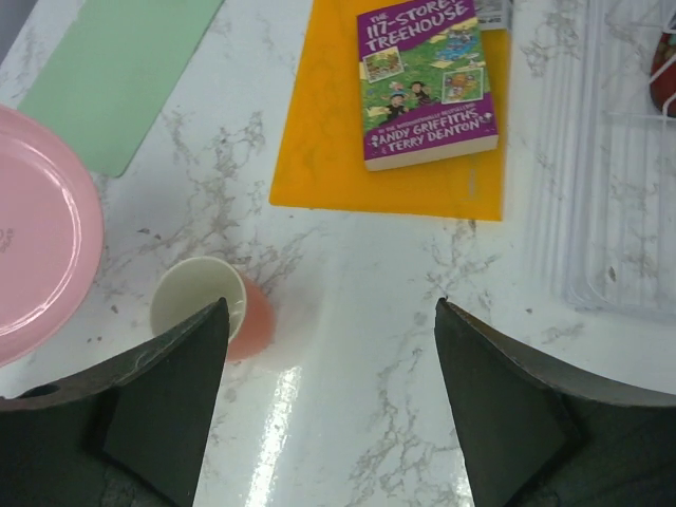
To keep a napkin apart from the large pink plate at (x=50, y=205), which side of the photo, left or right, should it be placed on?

Right

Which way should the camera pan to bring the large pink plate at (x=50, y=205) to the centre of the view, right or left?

Left

